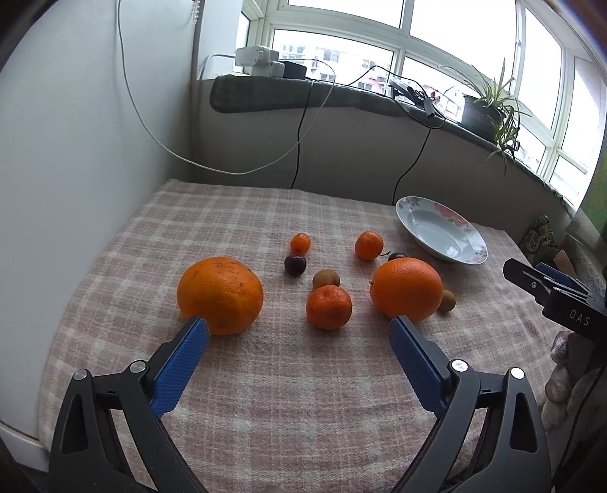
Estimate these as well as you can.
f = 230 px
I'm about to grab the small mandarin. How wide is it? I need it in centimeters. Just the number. 4.0
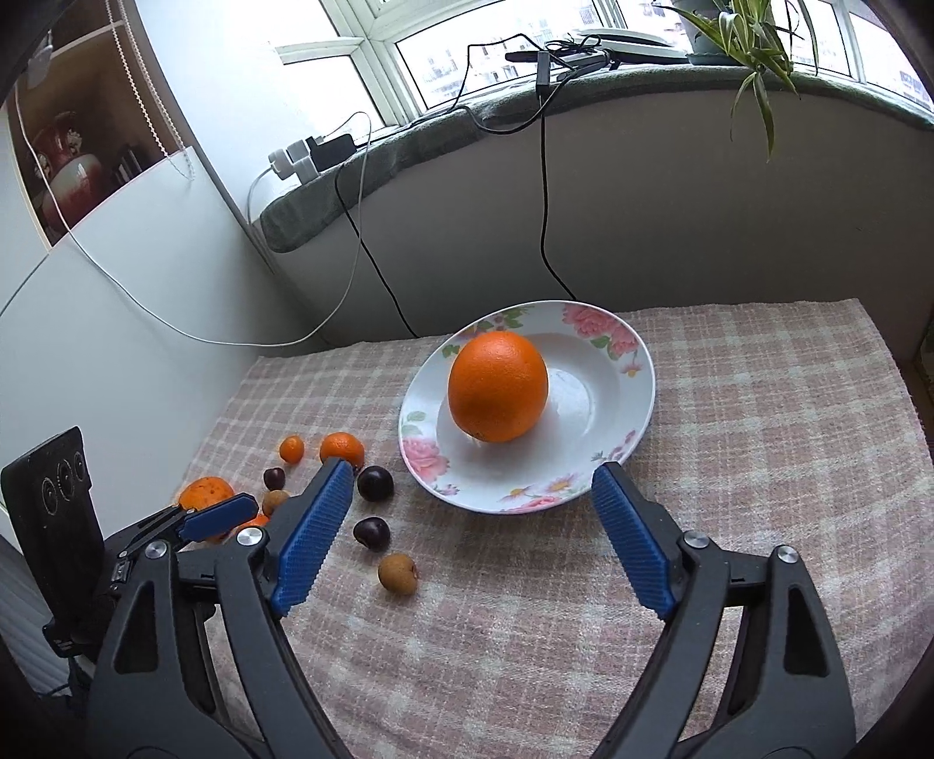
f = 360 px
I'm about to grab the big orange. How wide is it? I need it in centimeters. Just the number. 6.2
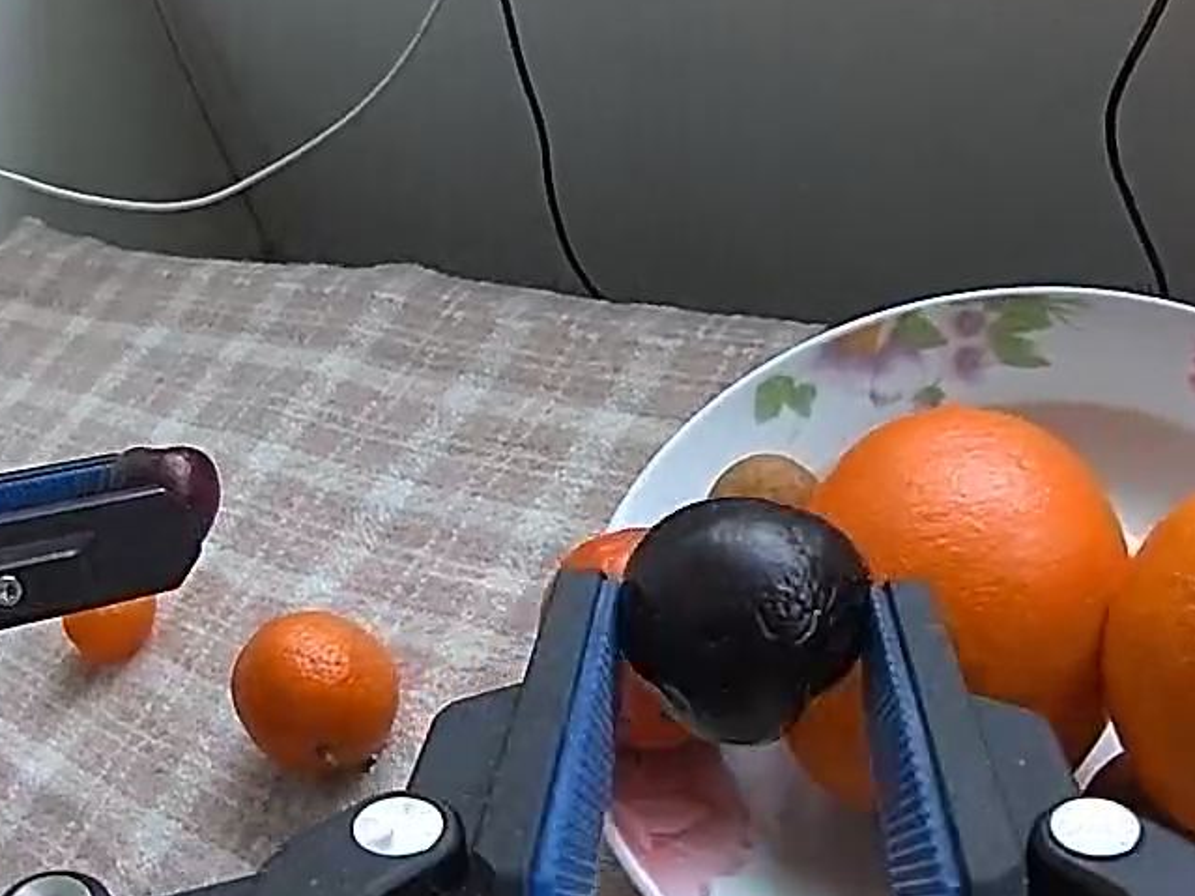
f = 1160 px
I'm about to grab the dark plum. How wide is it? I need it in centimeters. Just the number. 2.5
